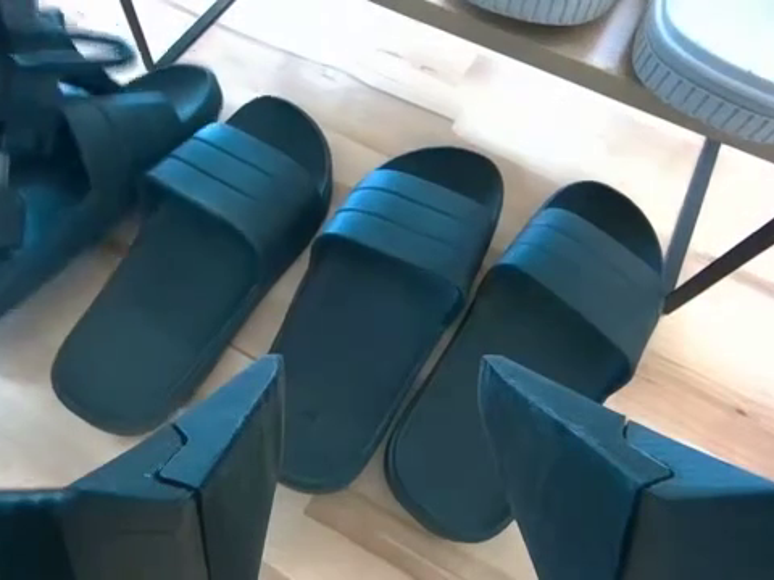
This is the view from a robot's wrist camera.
> Determine the physical width of the black slide located at <239, 184>.
8.4 cm
> Tell me how long the black slide located at <239, 184> is, end to end.
23.1 cm
